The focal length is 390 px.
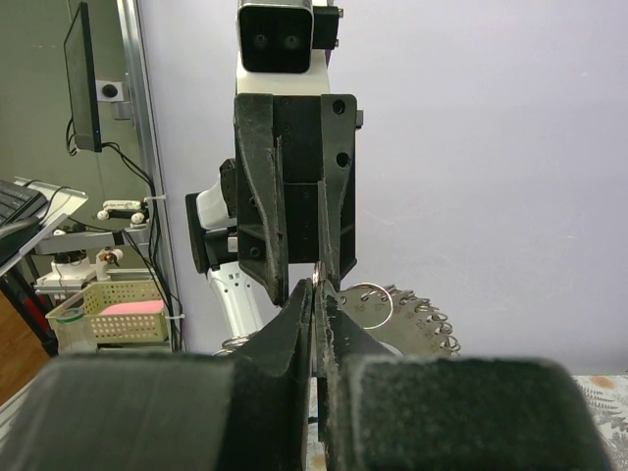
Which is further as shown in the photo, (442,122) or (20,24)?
(20,24)

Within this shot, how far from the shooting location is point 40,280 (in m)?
1.263

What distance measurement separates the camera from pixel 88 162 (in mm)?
2557

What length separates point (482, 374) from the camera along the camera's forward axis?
0.109ft

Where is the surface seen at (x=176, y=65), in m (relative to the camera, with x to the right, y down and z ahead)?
(-0.260, -0.321, 0.700)

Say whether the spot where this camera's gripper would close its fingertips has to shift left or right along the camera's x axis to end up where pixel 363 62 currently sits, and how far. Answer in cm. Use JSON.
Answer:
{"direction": "right", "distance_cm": 8.3}

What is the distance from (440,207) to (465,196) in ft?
0.172

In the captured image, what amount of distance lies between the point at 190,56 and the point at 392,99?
37.6 cm

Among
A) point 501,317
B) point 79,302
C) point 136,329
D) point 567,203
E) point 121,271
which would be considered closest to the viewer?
point 567,203

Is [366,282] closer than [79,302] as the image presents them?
Yes

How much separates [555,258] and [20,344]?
8.235 feet

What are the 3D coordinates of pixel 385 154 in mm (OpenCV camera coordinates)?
(129, -162, 731)

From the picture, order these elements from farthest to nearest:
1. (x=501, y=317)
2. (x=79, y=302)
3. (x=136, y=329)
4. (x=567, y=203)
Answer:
1. (x=79, y=302)
2. (x=136, y=329)
3. (x=501, y=317)
4. (x=567, y=203)

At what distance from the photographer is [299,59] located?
0.226m

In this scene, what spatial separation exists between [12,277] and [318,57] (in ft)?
5.582

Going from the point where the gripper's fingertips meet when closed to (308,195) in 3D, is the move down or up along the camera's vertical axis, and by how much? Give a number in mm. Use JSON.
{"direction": "up", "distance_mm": 45}

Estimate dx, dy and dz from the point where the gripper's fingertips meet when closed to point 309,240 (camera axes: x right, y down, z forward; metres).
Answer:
(-0.004, -0.018, 0.086)

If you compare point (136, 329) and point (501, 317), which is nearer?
point (501, 317)

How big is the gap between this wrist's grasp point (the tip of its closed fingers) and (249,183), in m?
0.074

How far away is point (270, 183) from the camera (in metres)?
0.195

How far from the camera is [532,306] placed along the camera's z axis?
0.806 metres

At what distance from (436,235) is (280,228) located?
645 millimetres

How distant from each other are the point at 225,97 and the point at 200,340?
20.42 inches

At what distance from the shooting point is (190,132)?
73.3 cm

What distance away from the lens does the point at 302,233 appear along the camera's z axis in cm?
23.4

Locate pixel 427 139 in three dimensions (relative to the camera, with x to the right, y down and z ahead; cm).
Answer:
(20.6, -18.8, 72.0)

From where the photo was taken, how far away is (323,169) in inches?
8.10
